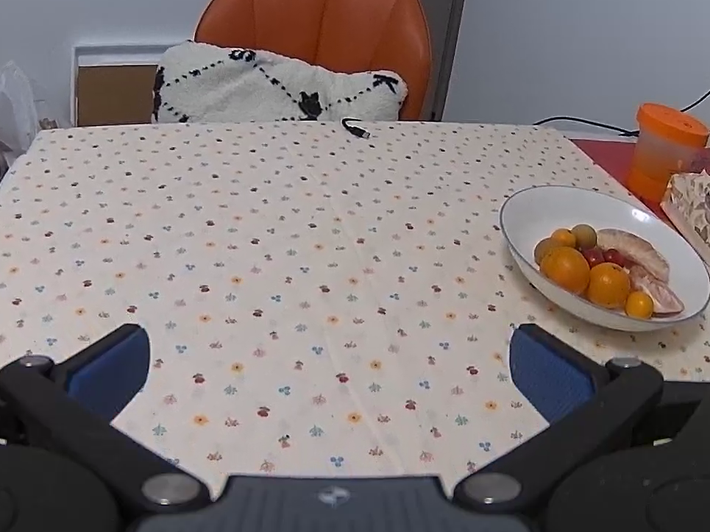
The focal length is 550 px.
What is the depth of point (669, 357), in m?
0.365
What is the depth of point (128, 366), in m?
0.121
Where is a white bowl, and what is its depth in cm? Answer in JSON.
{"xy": [531, 213], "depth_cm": 49.1}
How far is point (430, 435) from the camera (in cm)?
29.7
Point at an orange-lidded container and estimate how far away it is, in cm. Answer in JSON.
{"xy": [670, 143], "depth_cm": 57.3}
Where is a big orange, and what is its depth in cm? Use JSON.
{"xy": [564, 266], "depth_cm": 39.5}
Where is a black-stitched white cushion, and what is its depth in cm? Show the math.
Pixel: (200, 84)
Endpoints: (155, 81), (403, 81)
Span in the image = 403 - 155 = 248 px
True span: about 46.8 cm
Depth = focal length * true span / span in the image = 550 * 46.8 / 248 = 103.8 cm
